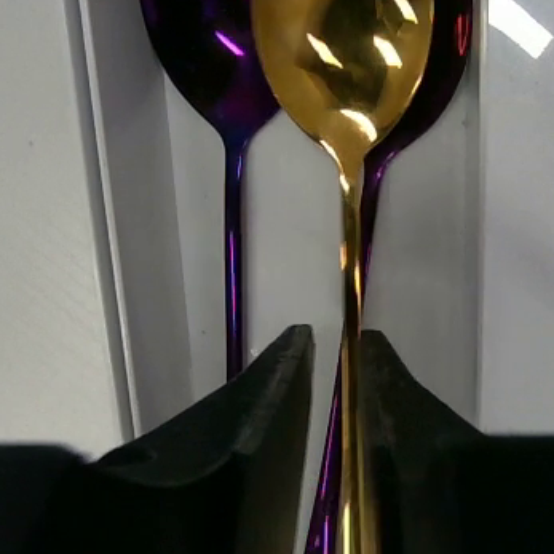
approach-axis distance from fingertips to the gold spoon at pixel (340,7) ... 0.041 m
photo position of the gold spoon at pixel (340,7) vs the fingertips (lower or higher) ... higher
